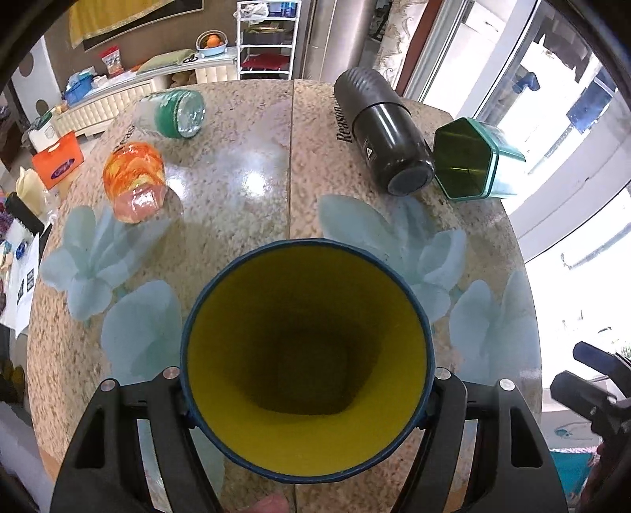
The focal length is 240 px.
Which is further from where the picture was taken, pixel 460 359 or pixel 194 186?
pixel 194 186

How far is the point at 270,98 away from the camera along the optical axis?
0.317 m

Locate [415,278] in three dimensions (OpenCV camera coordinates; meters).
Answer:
(0.102, 0.016, 0.221)

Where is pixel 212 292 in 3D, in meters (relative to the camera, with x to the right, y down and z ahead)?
(-0.031, 0.010, 0.072)

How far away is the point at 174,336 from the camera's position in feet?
0.560

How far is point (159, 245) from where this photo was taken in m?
0.200

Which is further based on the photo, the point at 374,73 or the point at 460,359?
the point at 374,73

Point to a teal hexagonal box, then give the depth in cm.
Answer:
(473, 162), 21.3 cm

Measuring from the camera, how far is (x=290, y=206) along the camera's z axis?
23.4cm

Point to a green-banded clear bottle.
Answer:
(178, 113)

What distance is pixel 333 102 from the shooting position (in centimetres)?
33.2

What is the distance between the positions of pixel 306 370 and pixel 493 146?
285 millimetres

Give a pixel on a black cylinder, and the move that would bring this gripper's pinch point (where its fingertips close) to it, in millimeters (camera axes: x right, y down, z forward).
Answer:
(383, 134), offset (74, -164, 82)

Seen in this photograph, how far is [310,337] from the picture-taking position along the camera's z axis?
170mm

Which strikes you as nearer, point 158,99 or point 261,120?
point 158,99

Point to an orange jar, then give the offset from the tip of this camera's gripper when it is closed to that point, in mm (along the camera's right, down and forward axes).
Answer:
(134,182), offset (-152, -104, 30)

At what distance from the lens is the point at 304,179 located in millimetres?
251

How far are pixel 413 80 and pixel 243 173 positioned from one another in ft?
5.198

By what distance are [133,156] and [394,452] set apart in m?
0.352

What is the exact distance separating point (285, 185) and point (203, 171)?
3.83 inches

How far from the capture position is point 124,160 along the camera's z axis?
0.515ft
